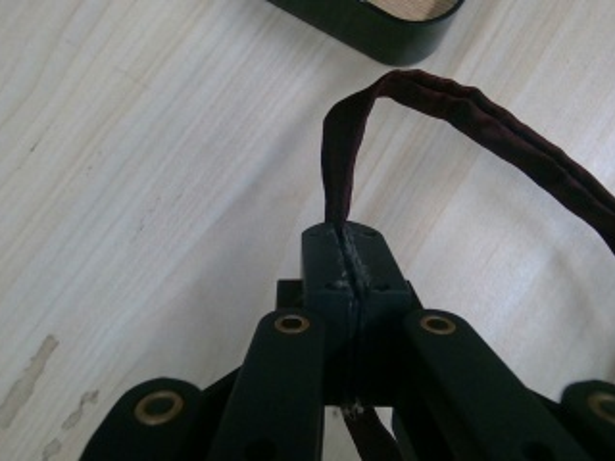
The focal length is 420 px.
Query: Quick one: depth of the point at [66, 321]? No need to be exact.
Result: about 16 cm
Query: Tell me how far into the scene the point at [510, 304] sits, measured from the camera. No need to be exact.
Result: about 16 cm
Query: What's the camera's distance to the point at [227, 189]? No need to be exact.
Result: about 17 cm
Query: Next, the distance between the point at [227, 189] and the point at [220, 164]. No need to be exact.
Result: about 1 cm
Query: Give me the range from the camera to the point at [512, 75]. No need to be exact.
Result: about 17 cm
